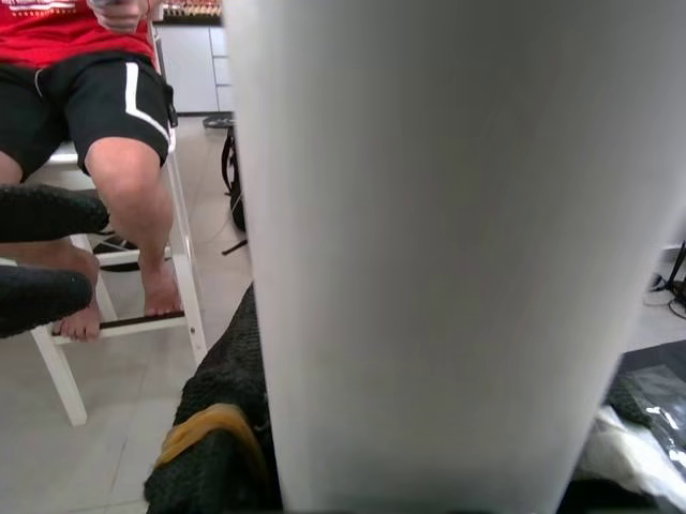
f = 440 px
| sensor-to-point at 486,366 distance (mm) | 95 |
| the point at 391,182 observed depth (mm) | 79 |
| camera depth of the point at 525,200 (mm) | 78 |
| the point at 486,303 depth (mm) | 88 |
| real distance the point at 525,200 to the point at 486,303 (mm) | 22 |
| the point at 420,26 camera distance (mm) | 69 |
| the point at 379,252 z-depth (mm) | 86 |
